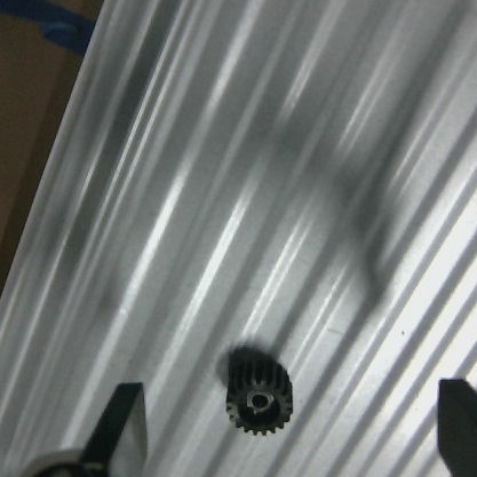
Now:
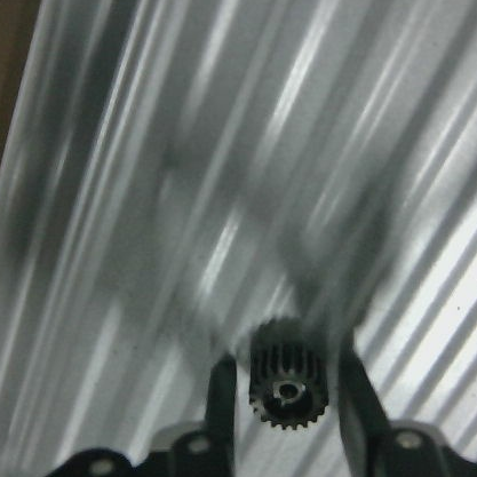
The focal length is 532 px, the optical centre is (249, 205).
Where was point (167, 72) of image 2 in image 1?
[169, 134]
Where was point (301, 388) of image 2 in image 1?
[270, 398]
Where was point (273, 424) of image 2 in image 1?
[246, 430]
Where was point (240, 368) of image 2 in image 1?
[219, 382]
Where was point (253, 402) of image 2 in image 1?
[229, 409]
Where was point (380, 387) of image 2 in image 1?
[338, 400]
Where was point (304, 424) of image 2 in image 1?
[272, 430]
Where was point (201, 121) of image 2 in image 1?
[195, 173]
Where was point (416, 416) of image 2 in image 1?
[369, 428]
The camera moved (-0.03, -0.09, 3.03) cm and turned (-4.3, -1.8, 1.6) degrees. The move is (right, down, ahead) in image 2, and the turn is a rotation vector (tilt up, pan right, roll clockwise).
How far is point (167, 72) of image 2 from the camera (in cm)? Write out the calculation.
Same point in image 1: (169, 134)
Lens distortion: small
With the camera's turn undone = (169, 134) rotated by (4.3, 1.8, -1.6) degrees = (183, 95)
Disparity in y = 95 - 72 = 23 px
Pixels from centre = 95 - 205 = -110 px
Depth = (focal length × move down - pixels from centre × move ahead) / disparity = (532 × (-0.09) - (-110) × 3.03) / 23 = (-47.88 - (-333.3)) / 23 = 285.42 / 23 = 12.4 cm
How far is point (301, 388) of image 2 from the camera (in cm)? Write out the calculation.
Same point in image 1: (270, 398)
Lens distortion: small
With the camera's turn undone = (270, 398) rotated by (4.3, 1.8, -1.6) degrees = (291, 353)
Disparity in y = 353 - 388 = -35 px
Pixels from centre = 353 - 205 = 148 px
Depth = (focal length × move down - pixels from centre × move ahead) / disparity = (532 × (-0.09) - 148 × 3.03) / (-35) = (-47.88 - 448.44) / (-35) = -496.32 / (-35) = 14.2 cm
